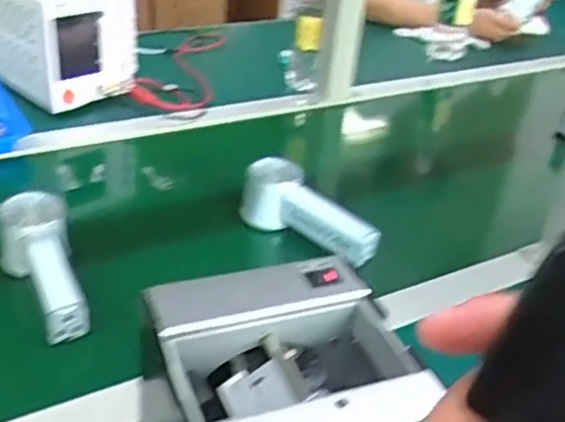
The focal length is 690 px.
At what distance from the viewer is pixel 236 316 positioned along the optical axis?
36.1 centimetres

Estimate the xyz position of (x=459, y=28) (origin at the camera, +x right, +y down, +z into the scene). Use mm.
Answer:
(348, -360, 1356)

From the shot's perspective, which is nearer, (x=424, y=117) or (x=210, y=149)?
(x=210, y=149)

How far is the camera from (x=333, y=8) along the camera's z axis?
1.018m

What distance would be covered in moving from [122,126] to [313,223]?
1.251 ft

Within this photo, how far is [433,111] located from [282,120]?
0.389 metres

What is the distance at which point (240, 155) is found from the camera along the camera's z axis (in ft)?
3.720

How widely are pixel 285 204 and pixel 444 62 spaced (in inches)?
30.65

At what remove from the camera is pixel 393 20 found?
151.5 cm

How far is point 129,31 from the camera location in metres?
0.955

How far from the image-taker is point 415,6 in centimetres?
147.4

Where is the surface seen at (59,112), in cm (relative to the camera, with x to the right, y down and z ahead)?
(-30.3, -13.3, 92.3)

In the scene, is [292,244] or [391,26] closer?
[292,244]

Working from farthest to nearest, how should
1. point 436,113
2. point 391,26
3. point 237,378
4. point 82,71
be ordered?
1. point 391,26
2. point 436,113
3. point 82,71
4. point 237,378

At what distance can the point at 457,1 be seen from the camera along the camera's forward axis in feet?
4.188

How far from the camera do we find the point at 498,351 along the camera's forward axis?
163mm

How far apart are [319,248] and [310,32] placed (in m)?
0.478

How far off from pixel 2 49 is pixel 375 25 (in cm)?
88.4

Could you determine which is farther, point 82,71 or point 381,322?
point 82,71

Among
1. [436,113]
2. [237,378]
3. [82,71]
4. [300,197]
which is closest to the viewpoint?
[237,378]

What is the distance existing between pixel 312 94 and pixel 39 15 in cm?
43.9

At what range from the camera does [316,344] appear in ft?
1.326

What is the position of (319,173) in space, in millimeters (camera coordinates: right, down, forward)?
(61, -63, 1138)
